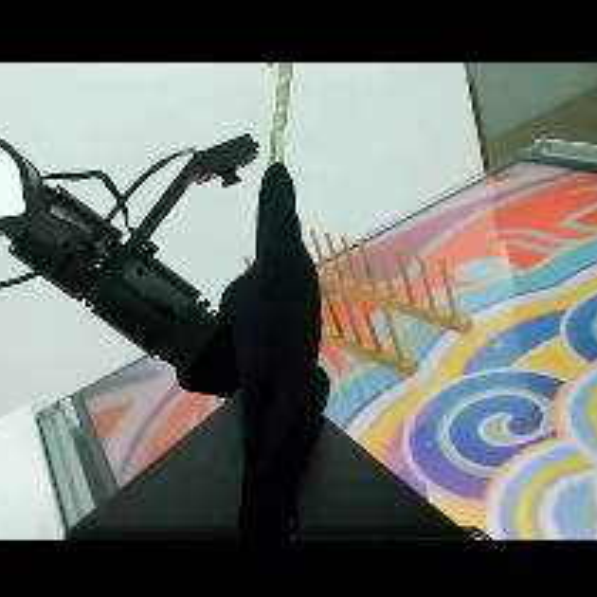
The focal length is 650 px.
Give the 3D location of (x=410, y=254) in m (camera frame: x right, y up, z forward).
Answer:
(0.194, 0.076, 1.148)

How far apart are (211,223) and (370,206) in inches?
13.49

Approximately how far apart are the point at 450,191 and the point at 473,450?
766 mm

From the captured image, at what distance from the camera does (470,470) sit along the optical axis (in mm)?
657

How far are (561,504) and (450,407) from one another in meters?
0.18

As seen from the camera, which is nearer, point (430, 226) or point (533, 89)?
point (430, 226)

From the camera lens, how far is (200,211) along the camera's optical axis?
3.921 ft

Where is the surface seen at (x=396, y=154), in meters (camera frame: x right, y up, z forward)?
(0.196, 0.288, 1.343)

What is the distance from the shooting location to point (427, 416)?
75.2 centimetres

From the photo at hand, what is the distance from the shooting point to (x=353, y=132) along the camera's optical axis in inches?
51.25

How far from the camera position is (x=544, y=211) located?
1125 millimetres

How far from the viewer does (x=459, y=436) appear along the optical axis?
70.7 centimetres

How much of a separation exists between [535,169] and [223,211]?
0.61 meters

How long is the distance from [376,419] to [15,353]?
0.75 metres

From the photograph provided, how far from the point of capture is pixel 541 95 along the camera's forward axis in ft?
6.06

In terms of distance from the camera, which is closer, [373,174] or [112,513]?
[112,513]

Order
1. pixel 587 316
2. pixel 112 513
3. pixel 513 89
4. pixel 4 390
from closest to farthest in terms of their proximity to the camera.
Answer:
pixel 112 513 → pixel 587 316 → pixel 4 390 → pixel 513 89

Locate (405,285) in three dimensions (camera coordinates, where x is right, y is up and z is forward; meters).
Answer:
(0.170, 0.020, 1.058)

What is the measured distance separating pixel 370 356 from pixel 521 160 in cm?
69.4

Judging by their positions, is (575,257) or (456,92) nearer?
(575,257)

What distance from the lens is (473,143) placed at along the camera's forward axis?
1.41m

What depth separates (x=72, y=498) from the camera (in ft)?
2.69

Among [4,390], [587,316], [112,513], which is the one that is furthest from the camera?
[4,390]
